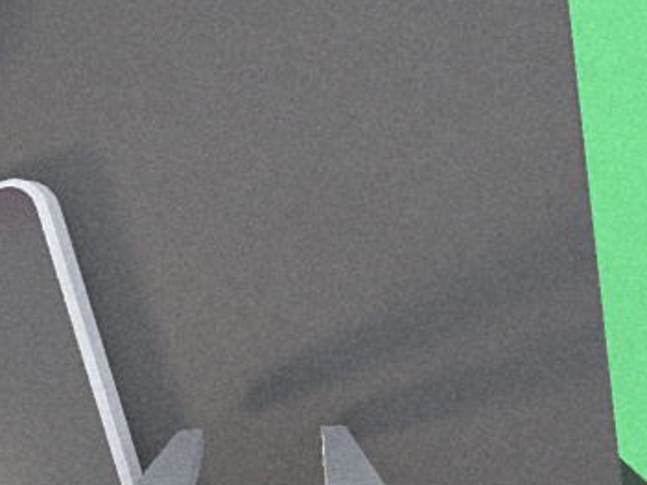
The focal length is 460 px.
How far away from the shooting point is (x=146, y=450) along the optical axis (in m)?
0.123

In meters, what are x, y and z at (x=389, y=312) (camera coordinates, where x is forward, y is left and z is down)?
(0.116, -0.017, 0.018)

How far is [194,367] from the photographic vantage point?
0.122 m

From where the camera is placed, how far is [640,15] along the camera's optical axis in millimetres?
889

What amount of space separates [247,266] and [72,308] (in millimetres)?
47

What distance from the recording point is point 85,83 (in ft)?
0.404

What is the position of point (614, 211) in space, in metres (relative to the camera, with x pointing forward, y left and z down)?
(0.899, -0.554, -0.058)

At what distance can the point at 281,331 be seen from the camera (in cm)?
11.9

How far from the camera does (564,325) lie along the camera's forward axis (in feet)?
0.368

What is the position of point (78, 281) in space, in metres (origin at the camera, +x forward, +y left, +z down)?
(0.121, 0.067, 0.011)

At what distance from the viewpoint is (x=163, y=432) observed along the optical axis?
0.123m

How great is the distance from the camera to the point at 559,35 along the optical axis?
0.111m

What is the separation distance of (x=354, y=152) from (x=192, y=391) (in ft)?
0.252

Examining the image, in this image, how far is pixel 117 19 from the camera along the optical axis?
0.400 feet
